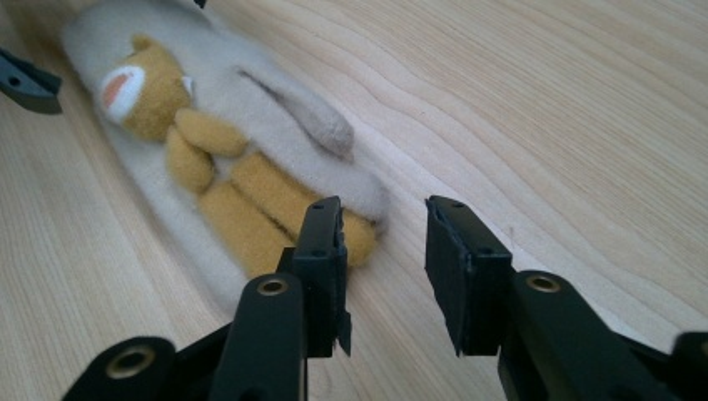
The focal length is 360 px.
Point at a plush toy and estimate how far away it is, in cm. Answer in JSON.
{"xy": [219, 129], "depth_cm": 15.2}
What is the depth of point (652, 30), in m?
0.207
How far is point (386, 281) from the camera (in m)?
0.156
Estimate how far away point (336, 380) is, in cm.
14.0
